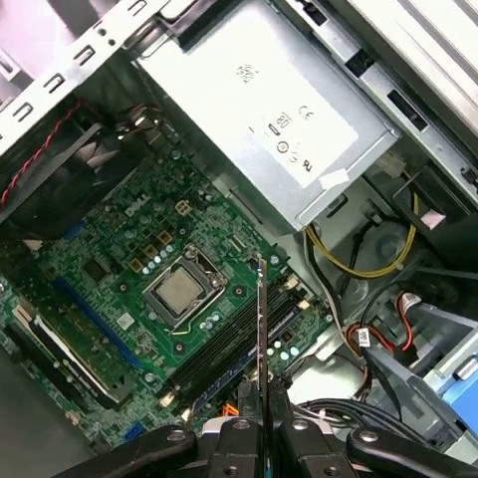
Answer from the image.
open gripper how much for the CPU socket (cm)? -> 4.8
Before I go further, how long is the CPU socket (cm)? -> 6.8
